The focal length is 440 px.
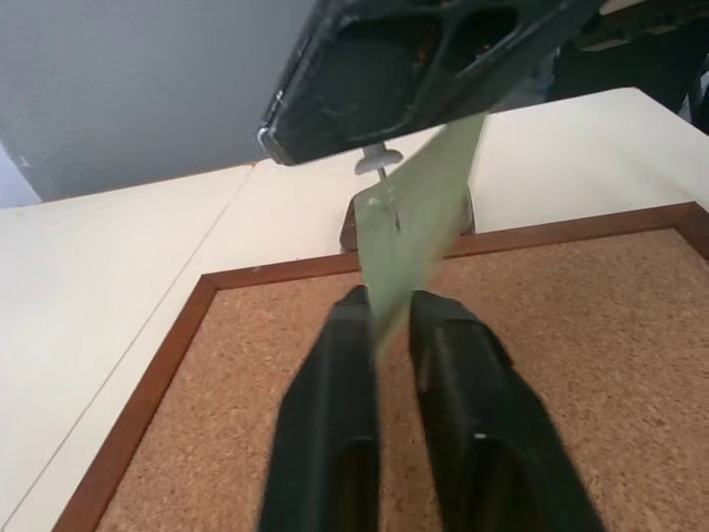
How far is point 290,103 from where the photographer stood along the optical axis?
5.7 cm

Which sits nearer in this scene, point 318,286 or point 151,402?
point 151,402

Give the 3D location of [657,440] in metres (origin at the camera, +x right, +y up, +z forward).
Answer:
(0.098, -0.056, 0.139)

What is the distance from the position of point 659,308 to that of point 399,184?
14.6 cm

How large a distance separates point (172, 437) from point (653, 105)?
436 mm

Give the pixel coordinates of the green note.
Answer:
[412,216]

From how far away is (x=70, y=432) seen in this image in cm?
22.2

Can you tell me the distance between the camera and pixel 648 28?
0.332 ft

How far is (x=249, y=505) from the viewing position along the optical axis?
15.4 cm

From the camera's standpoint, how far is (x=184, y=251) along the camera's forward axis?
360 millimetres

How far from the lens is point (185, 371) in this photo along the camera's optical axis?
0.220m

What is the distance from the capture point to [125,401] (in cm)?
23.1

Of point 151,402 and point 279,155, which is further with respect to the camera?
point 151,402

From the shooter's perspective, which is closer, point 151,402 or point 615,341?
point 615,341

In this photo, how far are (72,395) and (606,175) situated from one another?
36.2 centimetres

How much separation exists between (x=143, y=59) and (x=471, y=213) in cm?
51.7

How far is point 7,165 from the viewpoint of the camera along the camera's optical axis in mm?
645

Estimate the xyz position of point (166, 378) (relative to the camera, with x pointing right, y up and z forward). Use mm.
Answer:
(-95, -55, 217)
